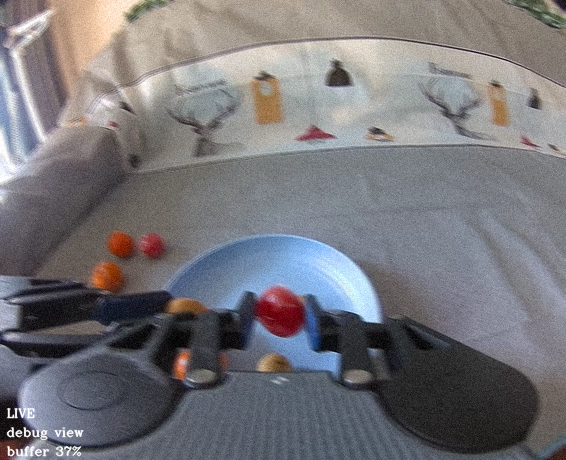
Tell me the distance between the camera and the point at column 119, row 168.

about 497 millimetres

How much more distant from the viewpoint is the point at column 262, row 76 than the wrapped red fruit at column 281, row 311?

about 385 millimetres

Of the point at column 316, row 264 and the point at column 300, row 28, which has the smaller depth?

the point at column 316, row 264

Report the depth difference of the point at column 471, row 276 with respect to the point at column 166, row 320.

about 136 millimetres

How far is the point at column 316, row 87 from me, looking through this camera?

about 515 millimetres

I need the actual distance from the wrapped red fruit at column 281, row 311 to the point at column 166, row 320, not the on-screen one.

about 62 millimetres

